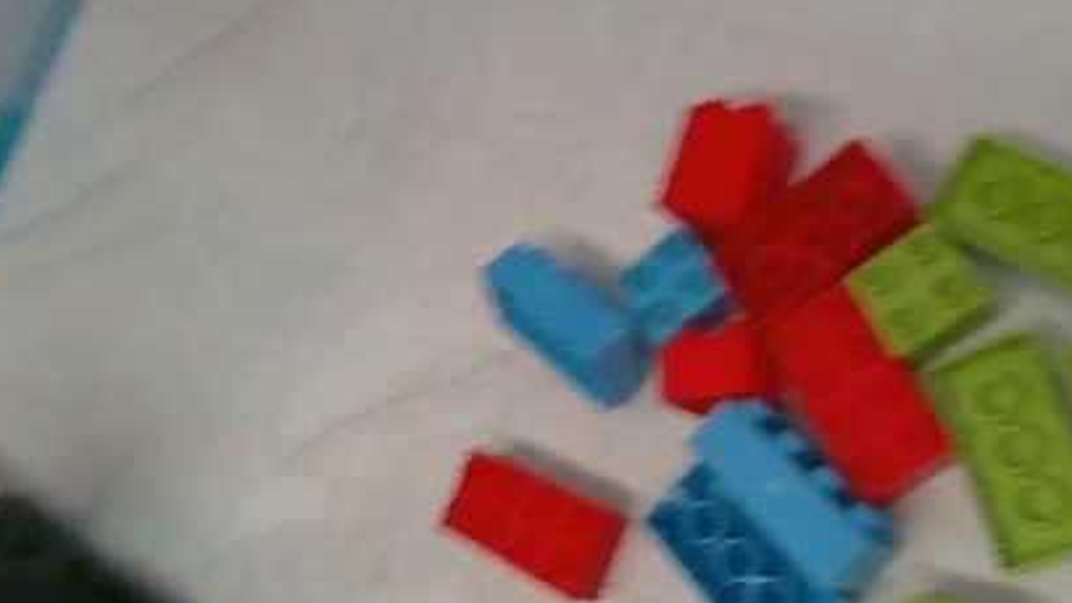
Query: Which side edge of the frame is the long green brick located at (1041, 498) farthest from: right or left?
Result: Left
Query: If the camera image is displayed rotated a half-turn, which side, left or right, would the long green brick located at (1041, 498) be on relative to the large blue brick located at (551, 304)?
Result: Left
